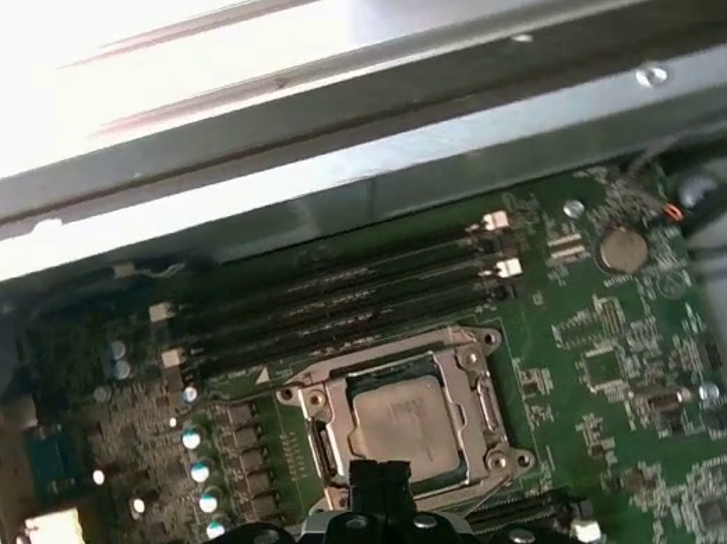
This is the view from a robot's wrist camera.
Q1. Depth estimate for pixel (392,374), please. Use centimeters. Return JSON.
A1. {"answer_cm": 24.5}

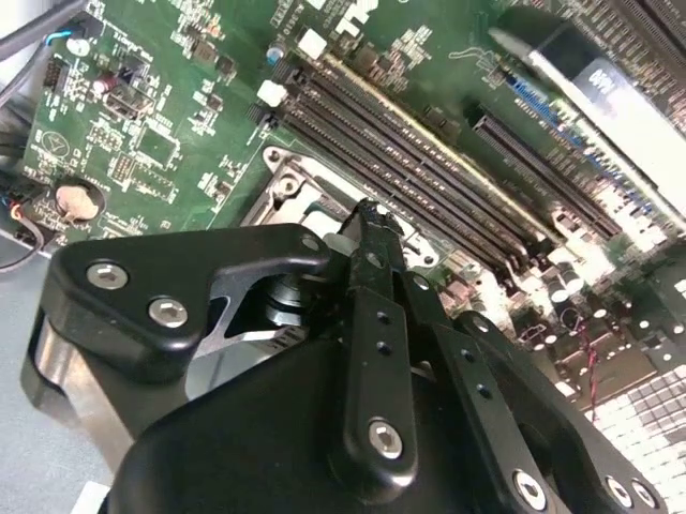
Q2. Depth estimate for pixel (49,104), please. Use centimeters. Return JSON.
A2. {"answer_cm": 18.5}

